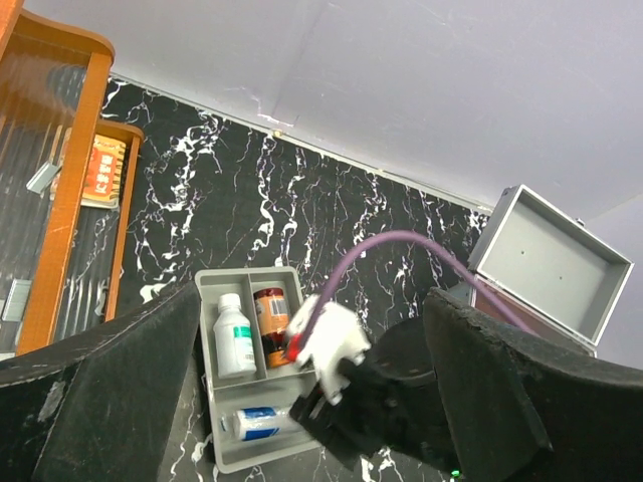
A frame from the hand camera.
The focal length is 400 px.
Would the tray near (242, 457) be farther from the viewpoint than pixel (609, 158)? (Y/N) N.
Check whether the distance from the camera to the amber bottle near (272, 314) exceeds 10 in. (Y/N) Y.
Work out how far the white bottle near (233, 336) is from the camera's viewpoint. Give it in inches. 18.6 in or so.
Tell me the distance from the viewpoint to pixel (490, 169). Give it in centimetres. Estimated at 82.1 cm.
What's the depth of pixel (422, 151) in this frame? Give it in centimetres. Approximately 78.5 cm.
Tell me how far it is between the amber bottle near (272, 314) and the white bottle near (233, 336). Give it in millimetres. Estimated: 60 mm.
